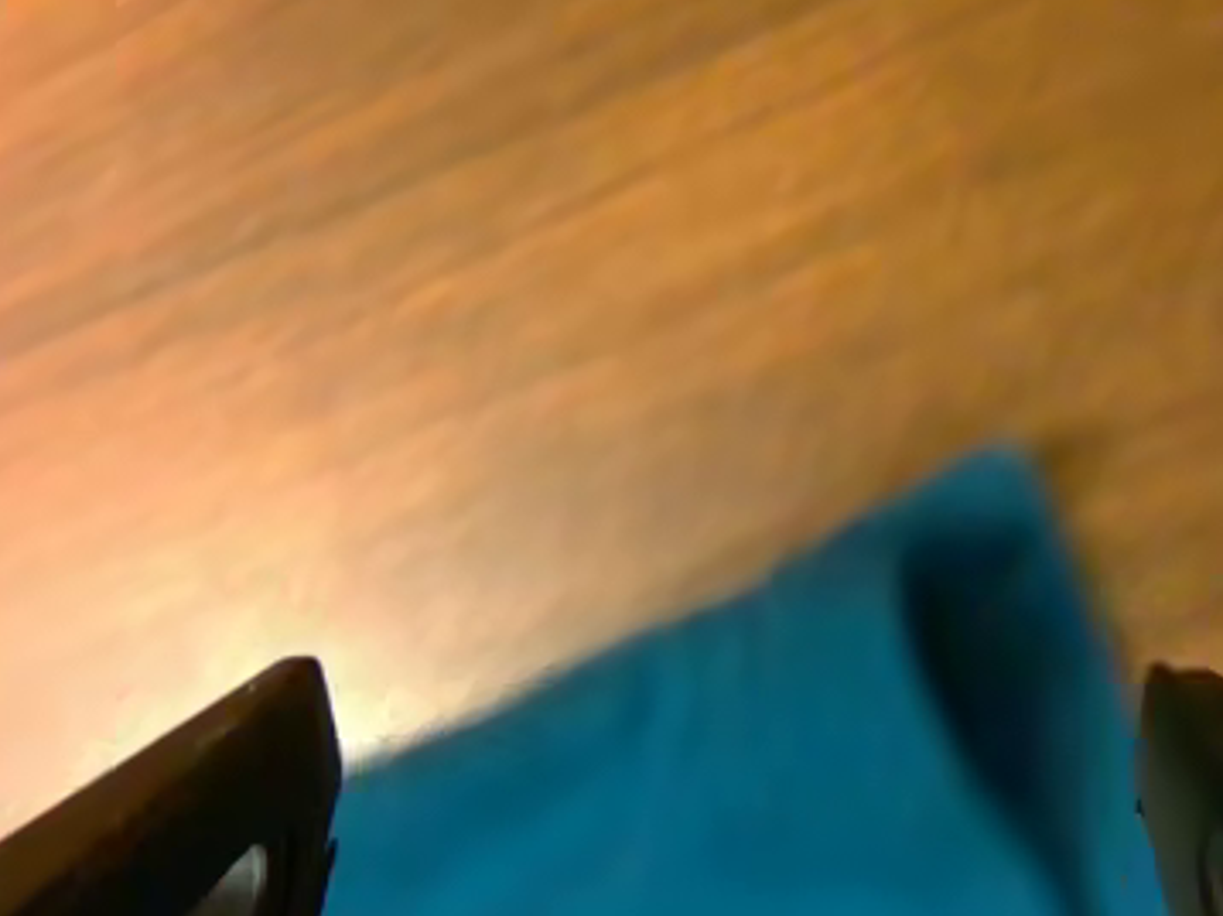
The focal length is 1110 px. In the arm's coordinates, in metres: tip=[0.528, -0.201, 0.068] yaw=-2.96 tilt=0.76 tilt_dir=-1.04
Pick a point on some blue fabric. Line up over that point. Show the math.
Blue fabric: at (835, 760)
Where the gripper would land: (920, 678)
Error right in the image ≈ -0.013 m
Error up in the image ≈ -0.012 m
Image right, in the arm's axes = (cos(yaw), sin(yaw)) = (cos(-2.96), sin(-2.96)) = (-0.984, -0.181)
Image up, in the arm's axes = (-sin(yaw), cos(yaw)) = (0.181, -0.984)
Move = error right × image right + error up × image up = -0.013 × (-0.984, -0.181) + (-0.012) × (0.181, -0.984) = (0.011, 0.014) m
Target = tip + move = (0.528, -0.201) + (0.011, 0.014) = (0.539, -0.187) m
Distance to move = √(0.011² + 0.014²) = 0.018 m
Lined up before the move (within 0.02 m)? 0.018 < 0.02, so yes
